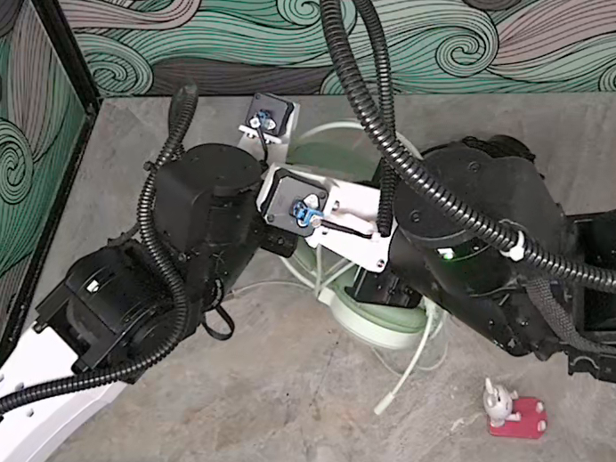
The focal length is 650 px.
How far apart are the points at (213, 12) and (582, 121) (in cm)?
71.2
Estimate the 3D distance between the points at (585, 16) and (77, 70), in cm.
93.4
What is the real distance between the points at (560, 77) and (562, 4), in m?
0.165
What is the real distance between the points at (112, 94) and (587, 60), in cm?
93.2
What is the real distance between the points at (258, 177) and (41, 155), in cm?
81.2
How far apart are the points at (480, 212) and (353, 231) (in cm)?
9.3
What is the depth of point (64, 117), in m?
1.195
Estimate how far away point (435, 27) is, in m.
1.180
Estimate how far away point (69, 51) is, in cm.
117.4
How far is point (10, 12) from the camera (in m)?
1.022
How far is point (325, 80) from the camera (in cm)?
127.0
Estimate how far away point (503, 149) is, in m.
1.050
